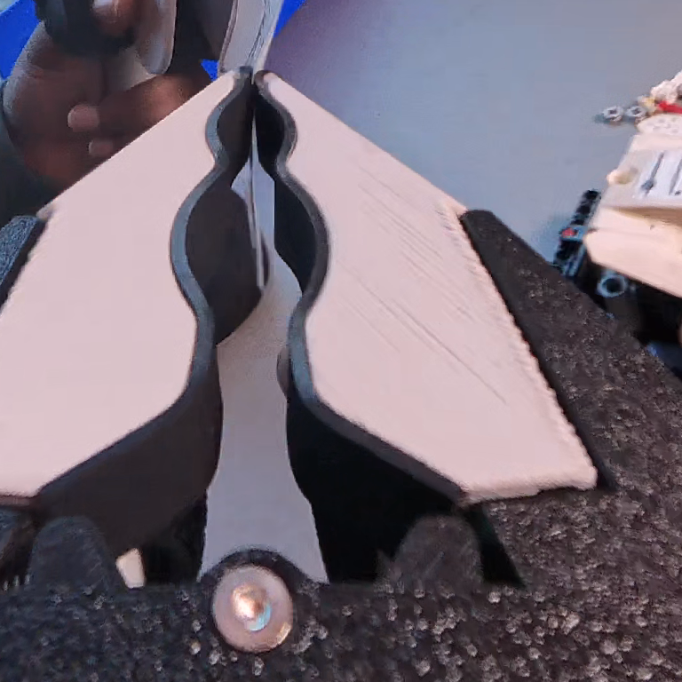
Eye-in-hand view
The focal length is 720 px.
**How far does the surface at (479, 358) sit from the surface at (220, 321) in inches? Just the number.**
10.4

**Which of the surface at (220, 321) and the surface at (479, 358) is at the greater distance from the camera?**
surface at (220, 321)

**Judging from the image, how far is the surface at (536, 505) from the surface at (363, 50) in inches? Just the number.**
17.4

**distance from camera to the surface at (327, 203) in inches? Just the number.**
3.8

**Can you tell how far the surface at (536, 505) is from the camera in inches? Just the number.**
2.8

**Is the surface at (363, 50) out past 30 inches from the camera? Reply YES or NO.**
NO

